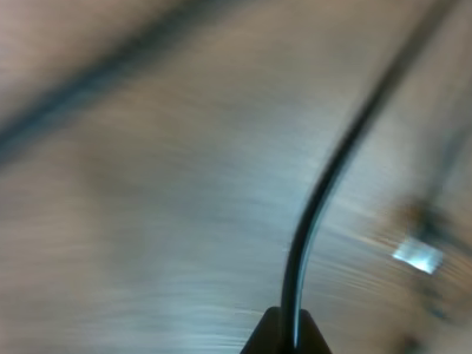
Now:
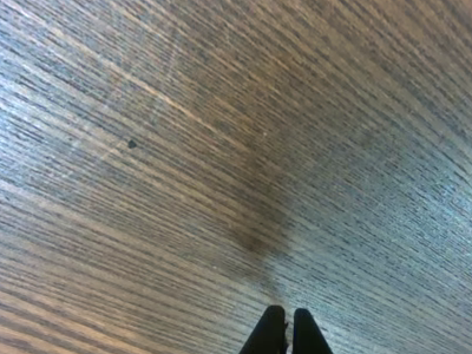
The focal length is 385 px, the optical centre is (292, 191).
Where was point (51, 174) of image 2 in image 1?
out of view
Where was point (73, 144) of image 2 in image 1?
out of view
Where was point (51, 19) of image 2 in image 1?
out of view
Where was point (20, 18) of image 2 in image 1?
out of view
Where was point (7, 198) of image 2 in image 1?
out of view
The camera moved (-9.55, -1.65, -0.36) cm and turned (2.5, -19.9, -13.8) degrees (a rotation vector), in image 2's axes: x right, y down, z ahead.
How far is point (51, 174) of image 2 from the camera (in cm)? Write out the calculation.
Match in image 1: out of view, so can't triangulate
Depth ≈ 8.4 cm
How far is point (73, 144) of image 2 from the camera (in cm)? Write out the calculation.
Match in image 1: out of view, so can't triangulate
Depth ≈ 8.2 cm
